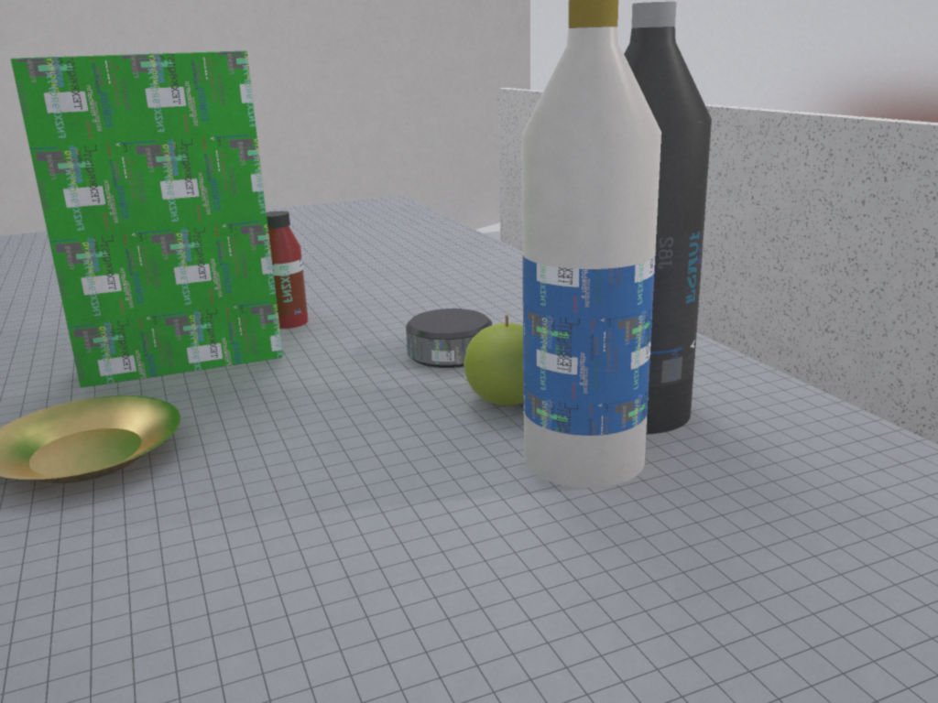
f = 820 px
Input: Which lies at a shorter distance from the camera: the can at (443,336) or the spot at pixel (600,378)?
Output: The spot at pixel (600,378), I think.
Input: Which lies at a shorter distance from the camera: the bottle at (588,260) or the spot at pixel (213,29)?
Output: The bottle at (588,260), I think.
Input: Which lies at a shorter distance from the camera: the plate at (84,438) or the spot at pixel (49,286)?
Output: The plate at (84,438), I think.
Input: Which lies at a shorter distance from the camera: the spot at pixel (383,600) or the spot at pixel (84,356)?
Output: The spot at pixel (383,600), I think.
